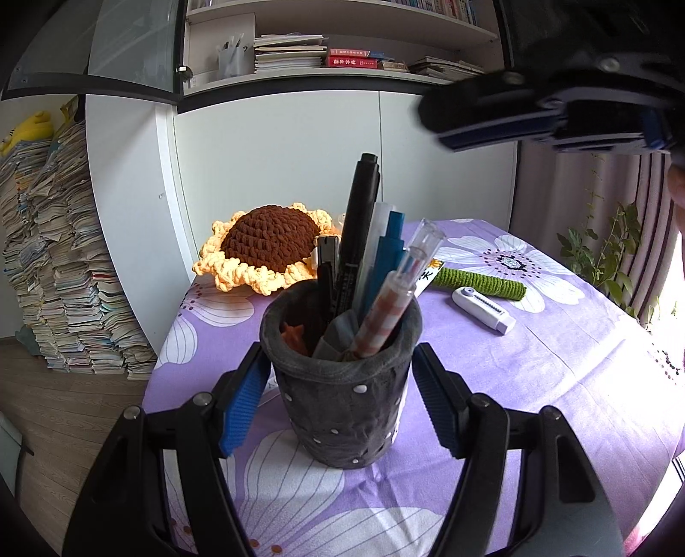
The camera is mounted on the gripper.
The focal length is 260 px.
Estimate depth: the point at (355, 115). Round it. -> 55 cm
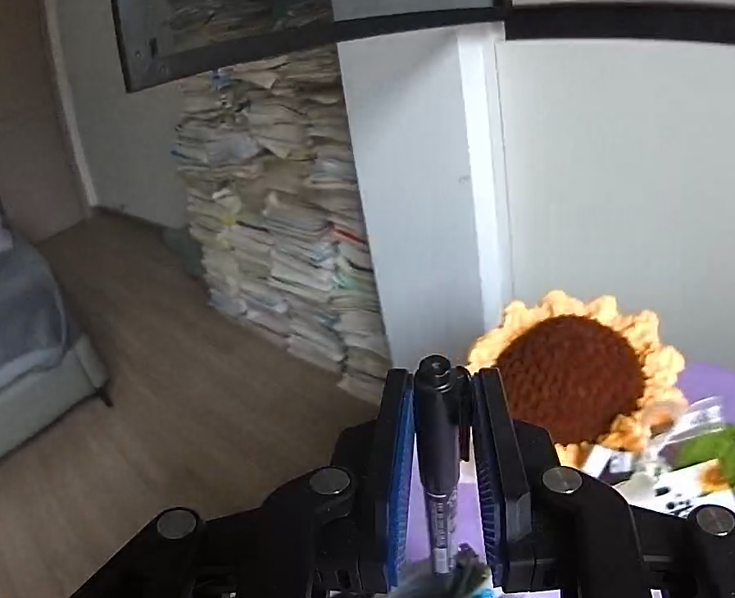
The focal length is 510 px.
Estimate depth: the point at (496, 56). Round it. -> 62 cm
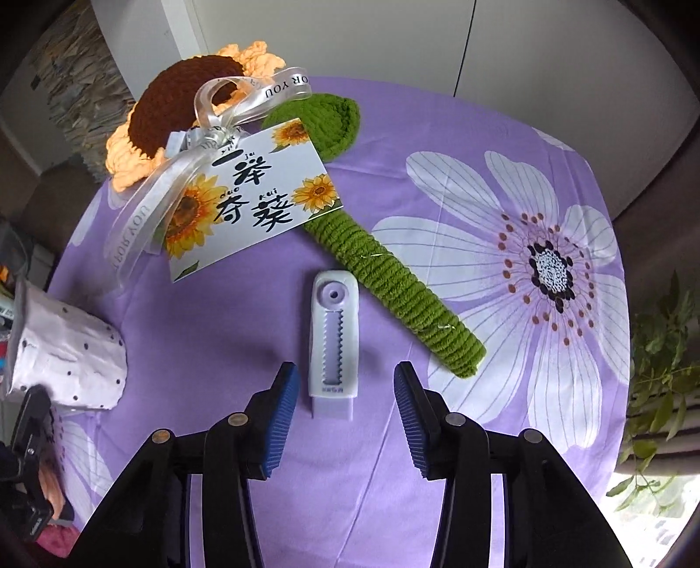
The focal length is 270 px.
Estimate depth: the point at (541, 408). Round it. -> 12 cm
